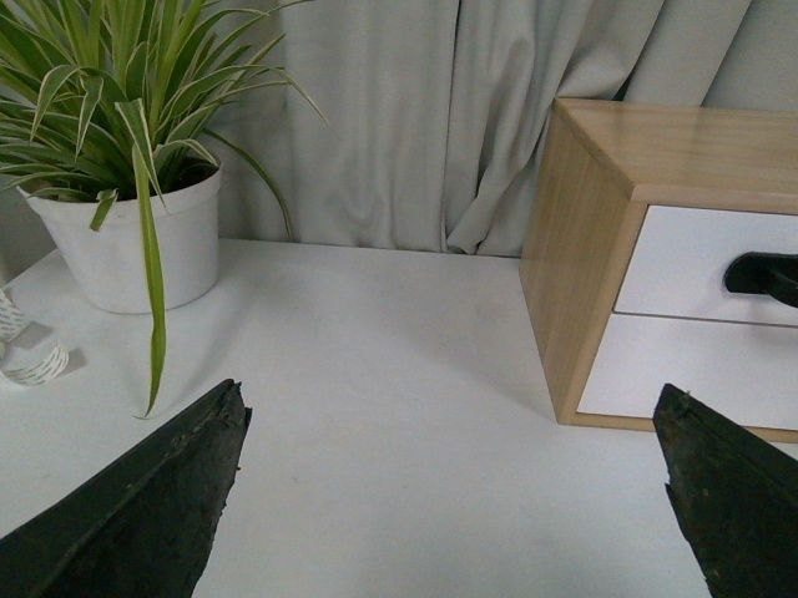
- How distant is the white pot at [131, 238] from the gripper fingertips (metres)? Just the number.
= 0.430
- Forward distance along the approach axis, fingertips to the handle (metres)? Just the number.
= 0.198
- lateral delta fingertips to the handle
(Unit: metres) Just the number. Count right as positive.
= 0.219
